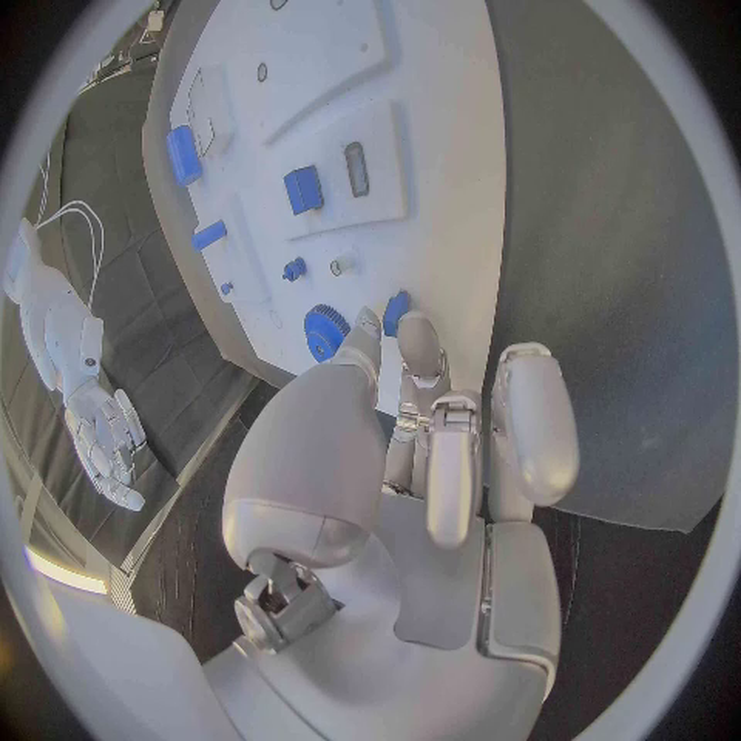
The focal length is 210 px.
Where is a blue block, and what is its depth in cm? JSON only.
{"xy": [304, 189], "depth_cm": 10.4}
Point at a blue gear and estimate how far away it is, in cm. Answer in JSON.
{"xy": [324, 328], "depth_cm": 18.1}
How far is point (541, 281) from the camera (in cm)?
9.2
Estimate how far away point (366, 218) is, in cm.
11.3
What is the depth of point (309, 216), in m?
0.131
